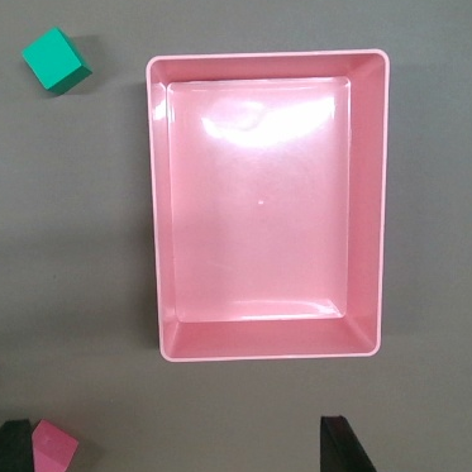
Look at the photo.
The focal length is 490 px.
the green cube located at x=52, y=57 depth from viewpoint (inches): 20.9
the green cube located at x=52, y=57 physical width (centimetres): 5.2
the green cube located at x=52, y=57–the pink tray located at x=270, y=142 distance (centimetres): 26.5
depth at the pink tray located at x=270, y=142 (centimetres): 59.4
